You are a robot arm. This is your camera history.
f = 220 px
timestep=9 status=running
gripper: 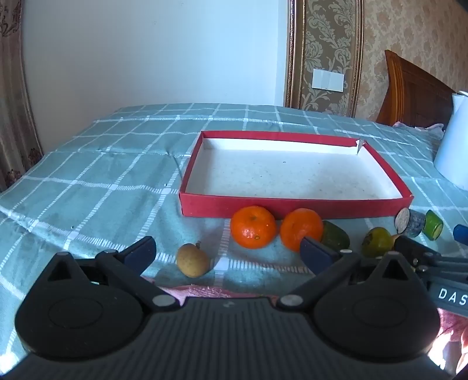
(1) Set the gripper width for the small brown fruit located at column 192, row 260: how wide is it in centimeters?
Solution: 3.1 centimeters.
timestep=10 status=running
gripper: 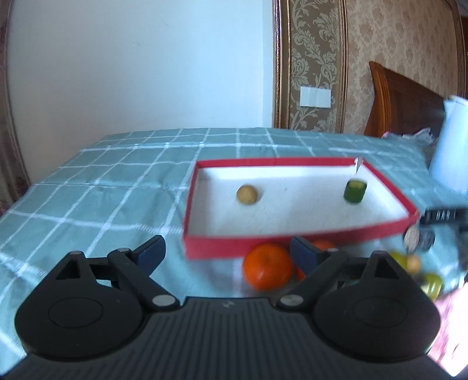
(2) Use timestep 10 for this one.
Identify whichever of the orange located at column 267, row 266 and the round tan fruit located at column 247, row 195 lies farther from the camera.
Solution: The round tan fruit.
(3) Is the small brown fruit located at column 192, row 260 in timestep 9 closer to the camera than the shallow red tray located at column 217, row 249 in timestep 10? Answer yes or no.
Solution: Yes.
